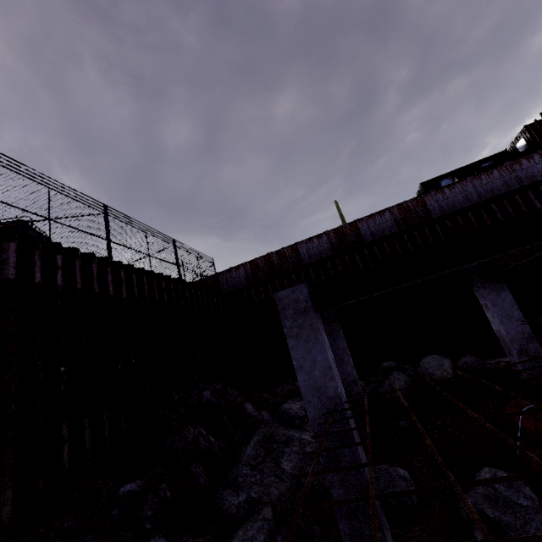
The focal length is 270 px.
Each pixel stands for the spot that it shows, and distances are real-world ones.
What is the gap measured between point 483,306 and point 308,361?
726 cm

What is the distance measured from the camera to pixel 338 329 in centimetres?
923

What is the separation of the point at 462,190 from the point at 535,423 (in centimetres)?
1377

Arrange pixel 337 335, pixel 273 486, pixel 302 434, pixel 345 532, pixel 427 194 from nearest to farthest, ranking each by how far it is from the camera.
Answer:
pixel 345 532 → pixel 273 486 → pixel 302 434 → pixel 337 335 → pixel 427 194

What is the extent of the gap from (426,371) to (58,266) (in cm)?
1131

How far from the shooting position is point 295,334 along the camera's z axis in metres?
4.67

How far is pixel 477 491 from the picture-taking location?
4785 mm

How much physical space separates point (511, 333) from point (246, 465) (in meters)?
8.08

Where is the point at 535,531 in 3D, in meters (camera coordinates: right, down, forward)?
(3.88, 3.81, 3.97)

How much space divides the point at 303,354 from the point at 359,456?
1640 millimetres

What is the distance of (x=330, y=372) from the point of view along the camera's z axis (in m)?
4.37

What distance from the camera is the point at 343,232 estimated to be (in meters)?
17.2

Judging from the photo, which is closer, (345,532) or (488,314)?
(345,532)

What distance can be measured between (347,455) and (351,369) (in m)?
5.04

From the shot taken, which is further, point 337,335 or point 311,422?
point 337,335

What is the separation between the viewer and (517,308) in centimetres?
783

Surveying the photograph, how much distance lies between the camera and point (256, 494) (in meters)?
5.75

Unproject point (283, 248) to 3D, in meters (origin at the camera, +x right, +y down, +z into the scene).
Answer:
(0.82, -1.51, 18.19)

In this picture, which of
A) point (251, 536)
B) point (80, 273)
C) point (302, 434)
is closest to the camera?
point (251, 536)

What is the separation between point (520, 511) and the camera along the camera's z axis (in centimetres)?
426

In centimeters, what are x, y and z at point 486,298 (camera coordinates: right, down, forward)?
(648, 83, 815)

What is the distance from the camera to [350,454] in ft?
13.3

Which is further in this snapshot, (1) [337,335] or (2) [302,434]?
(1) [337,335]
